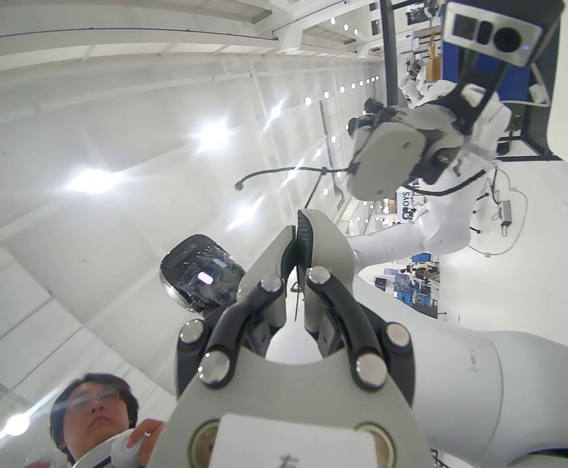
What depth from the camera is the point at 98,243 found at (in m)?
3.649

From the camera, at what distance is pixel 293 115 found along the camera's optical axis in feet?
17.902

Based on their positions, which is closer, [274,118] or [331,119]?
[274,118]

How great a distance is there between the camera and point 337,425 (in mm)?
48

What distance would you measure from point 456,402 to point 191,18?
226.17 inches

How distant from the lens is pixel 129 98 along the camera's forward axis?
355.7 centimetres

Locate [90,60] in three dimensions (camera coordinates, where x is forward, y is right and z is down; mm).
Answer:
(3117, -3396, -2743)

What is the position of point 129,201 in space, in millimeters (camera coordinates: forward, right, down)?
(3761, -3021, -422)

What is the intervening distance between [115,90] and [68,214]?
2.309 metres

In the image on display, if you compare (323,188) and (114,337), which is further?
(323,188)

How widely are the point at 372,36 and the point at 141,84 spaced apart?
544.2 cm

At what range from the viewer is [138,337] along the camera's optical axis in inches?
158.55

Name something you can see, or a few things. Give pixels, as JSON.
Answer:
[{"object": "thin black zip tie", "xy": [324, 170]}]

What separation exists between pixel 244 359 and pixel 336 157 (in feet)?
23.709

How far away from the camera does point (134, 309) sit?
13.066ft

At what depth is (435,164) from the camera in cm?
17.6

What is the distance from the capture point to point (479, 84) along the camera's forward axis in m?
0.177
